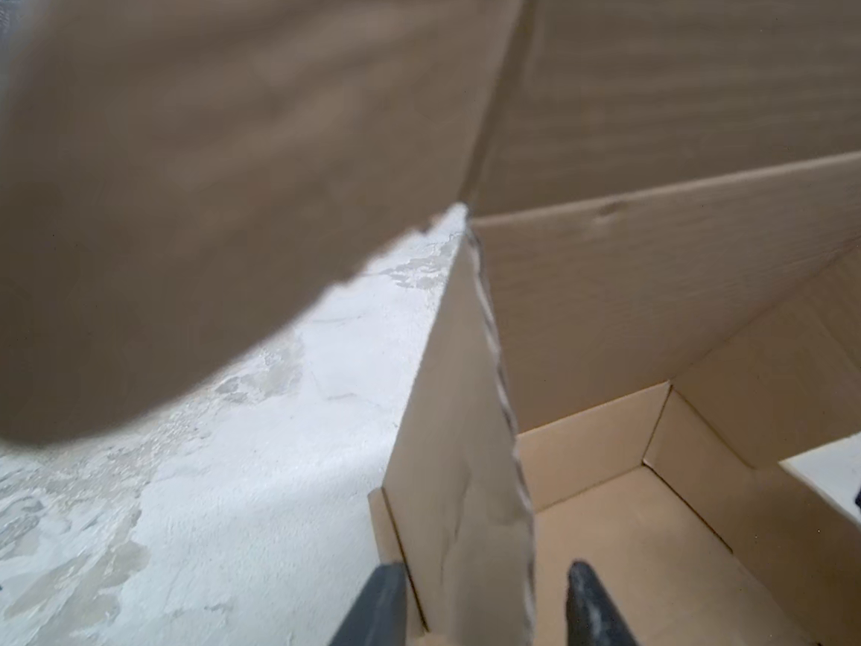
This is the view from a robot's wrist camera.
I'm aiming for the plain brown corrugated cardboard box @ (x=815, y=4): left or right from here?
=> Easy: right.
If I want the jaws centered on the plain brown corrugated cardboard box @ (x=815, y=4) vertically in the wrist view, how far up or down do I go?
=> Moving 91 millimeters up aligns it.
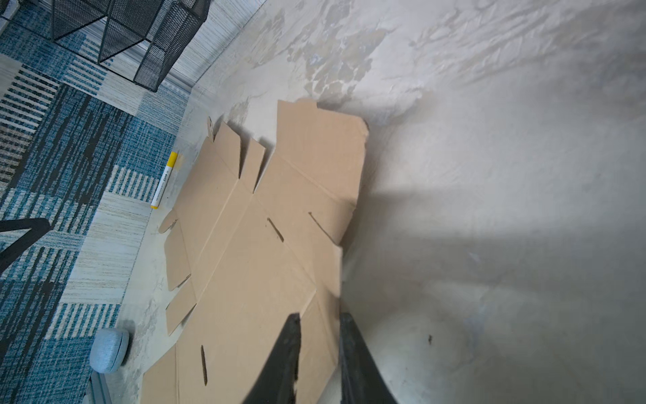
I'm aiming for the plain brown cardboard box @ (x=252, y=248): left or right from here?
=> Easy: left.
